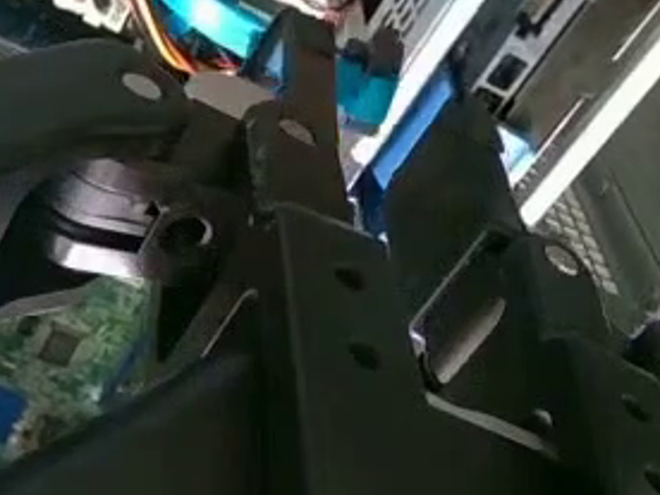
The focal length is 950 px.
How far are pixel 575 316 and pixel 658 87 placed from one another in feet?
0.68

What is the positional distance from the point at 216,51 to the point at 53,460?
0.25 metres

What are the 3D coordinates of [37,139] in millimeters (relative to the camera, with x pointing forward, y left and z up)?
(92, 29, 11)

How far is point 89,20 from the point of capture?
1.002 ft

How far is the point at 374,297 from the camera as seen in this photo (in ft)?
0.29

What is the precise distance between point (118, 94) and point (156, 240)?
0.055ft

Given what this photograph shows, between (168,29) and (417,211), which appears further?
(168,29)

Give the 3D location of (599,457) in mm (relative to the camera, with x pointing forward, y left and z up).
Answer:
(86, -24, -18)

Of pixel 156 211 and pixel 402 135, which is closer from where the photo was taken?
pixel 156 211

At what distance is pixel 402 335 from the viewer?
8.7 cm

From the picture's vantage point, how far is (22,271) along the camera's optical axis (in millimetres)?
100

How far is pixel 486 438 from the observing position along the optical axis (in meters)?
0.09

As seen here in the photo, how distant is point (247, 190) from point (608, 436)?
46 mm

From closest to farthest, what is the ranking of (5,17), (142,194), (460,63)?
(142,194)
(460,63)
(5,17)

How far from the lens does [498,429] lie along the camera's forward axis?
0.308 ft

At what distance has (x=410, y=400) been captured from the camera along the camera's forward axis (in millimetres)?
80

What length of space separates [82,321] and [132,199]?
0.33 metres

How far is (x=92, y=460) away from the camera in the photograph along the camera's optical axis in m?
0.07

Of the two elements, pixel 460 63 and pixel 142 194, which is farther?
pixel 460 63

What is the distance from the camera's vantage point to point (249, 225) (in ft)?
0.33

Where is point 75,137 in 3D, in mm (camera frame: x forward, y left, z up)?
(96, 26, 11)

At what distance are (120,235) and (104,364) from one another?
13.42 inches

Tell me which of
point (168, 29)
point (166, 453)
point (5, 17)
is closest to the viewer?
point (166, 453)
